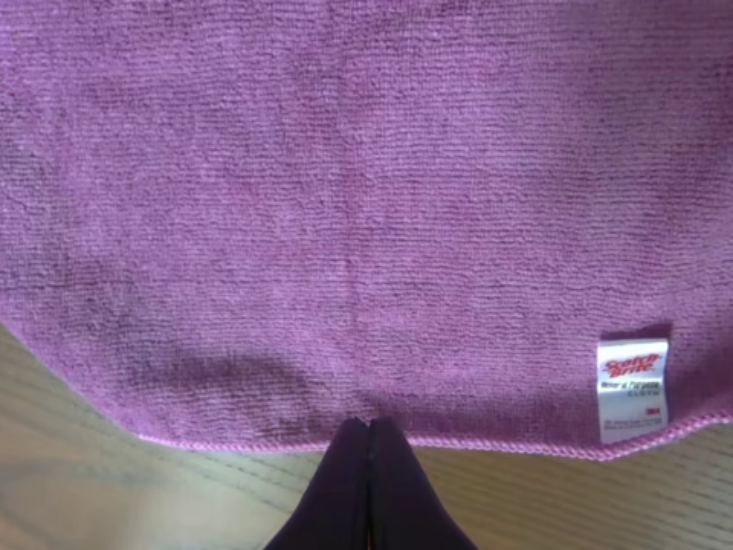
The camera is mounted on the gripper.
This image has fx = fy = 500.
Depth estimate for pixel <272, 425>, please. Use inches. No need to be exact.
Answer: Roughly 7in.
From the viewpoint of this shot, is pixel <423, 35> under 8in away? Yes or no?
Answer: Yes.
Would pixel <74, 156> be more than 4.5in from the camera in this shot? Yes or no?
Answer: Yes.
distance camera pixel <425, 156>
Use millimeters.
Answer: Roughly 153mm.
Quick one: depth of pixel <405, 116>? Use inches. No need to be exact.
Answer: Roughly 6in.
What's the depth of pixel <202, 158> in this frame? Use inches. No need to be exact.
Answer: Roughly 6in.
